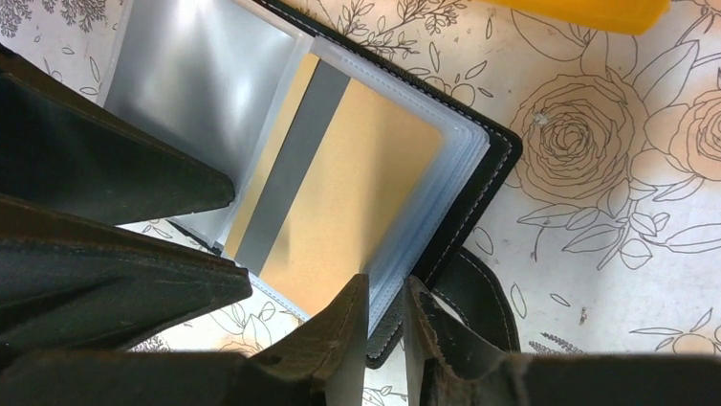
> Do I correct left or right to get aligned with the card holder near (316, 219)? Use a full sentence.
Relative to the end effector, the card holder near (316, 219) falls on the left.
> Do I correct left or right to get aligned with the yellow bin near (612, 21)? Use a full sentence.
Relative to the end effector, the yellow bin falls on the right.
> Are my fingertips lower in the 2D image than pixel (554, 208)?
Yes.
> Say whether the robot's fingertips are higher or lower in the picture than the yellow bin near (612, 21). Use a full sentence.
The robot's fingertips are lower in the picture.
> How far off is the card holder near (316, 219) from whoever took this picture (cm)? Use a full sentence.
The range from the camera to the card holder near (316, 219) is 15.2 cm.
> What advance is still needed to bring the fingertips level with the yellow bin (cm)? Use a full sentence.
The approach depth from the fingertips to the yellow bin is about 1.9 cm.
